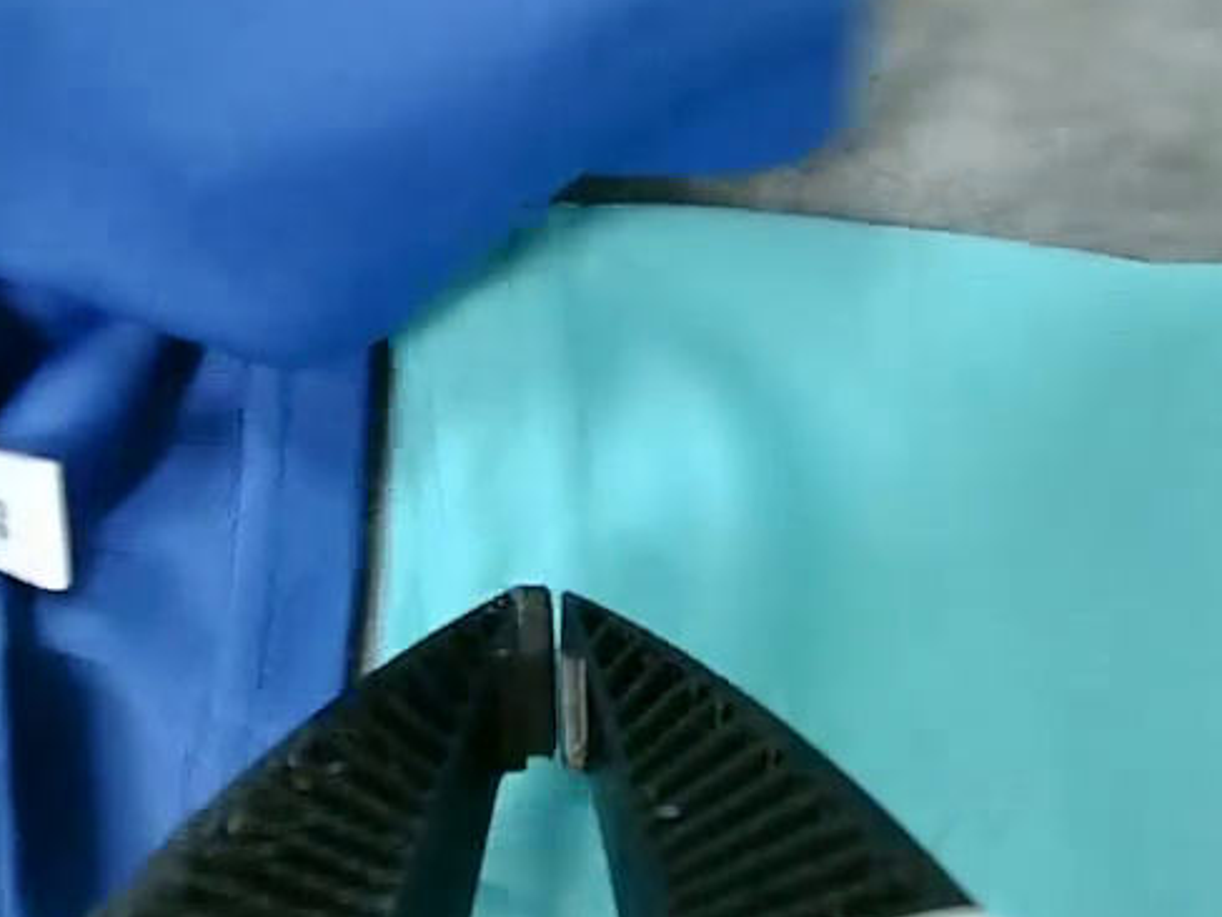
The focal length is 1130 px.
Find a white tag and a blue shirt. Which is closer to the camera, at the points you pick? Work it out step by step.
White tag: at (11, 514), depth ~ 12.2 cm
Blue shirt: at (331, 73), depth ~ 9.5 cm
Depths: 9.5 < 12.2
Closer to the camera: blue shirt
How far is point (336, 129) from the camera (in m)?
0.098
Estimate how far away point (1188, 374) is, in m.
0.143
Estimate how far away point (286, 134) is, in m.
0.099
